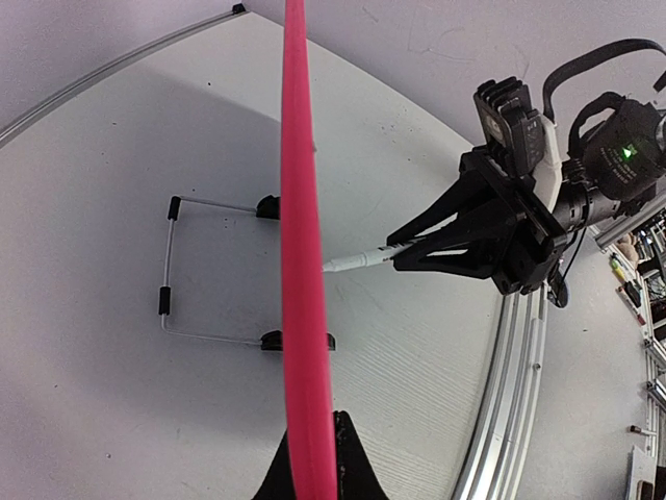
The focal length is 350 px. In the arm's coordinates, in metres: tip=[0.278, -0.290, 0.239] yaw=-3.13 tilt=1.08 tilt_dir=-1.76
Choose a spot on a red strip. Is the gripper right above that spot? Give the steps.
Red strip: at (306, 473)
Where the gripper would land: (234, 441)
Gap right in the image ≈ -0.017 m, after correcting for the viewing angle (in raw pixels, the point is right of the landing spot)
Gap up in the image ≈ -0.013 m
Image right, in the arm's axes = (cos(yaw), sin(yaw)) = (cos(-3.13), sin(-3.13)) = (-1.000, -0.012)
Image up, in the arm's axes = (-sin(yaw), cos(yaw)) = (0.012, -1.000)
Move = gap right × image right + gap up × image up = -0.017 × (-1.000, -0.012) + (-0.013) × (0.012, -1.000) = (0.017, 0.013) m
Target = tip + move = (0.278, -0.290) + (0.017, 0.013) = (0.295, -0.277) m
Length of the move = √(0.017² + 0.013²) = 0.021 m
Lined up (within 0.02 m)? 0.021 ≥ 0.02, so no
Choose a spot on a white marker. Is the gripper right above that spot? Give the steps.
White marker: at (382, 254)
Where the gripper would land: (234, 441)
Gap right in the image ≈ 0.061 m
Gap up in the image ≈ 0.108 m
Image right, in the arm's axes = (cos(yaw), sin(yaw)) = (cos(-3.13), sin(-3.13)) = (-1.000, -0.012)
Image up, in the arm's axes = (-sin(yaw), cos(yaw)) = (0.012, -1.000)
Move = gap right × image right + gap up × image up = 0.061 × (-1.000, -0.012) + 0.108 × (0.012, -1.000) = (-0.060, -0.109) m
Target = tip + move = (0.278, -0.290) + (-0.060, -0.109) = (0.218, -0.399) m
Length of the move = √((-0.060)² + (-0.109)²) = 0.124 m
Lined up (within 0.02 m)? 0.124 ≥ 0.02, so no
